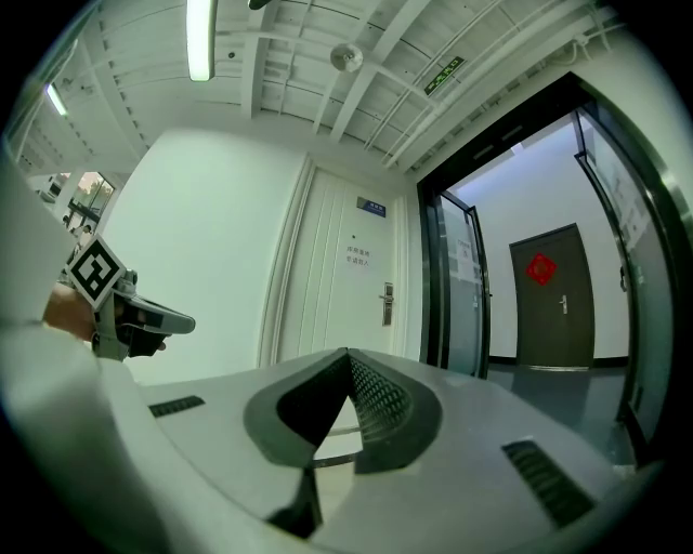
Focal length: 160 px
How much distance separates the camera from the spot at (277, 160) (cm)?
109.5 cm
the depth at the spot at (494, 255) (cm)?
275.1 cm
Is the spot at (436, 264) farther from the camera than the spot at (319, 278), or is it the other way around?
the spot at (436, 264)
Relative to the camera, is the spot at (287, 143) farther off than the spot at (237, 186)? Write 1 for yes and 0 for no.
1
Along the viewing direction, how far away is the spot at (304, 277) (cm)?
104.3 cm
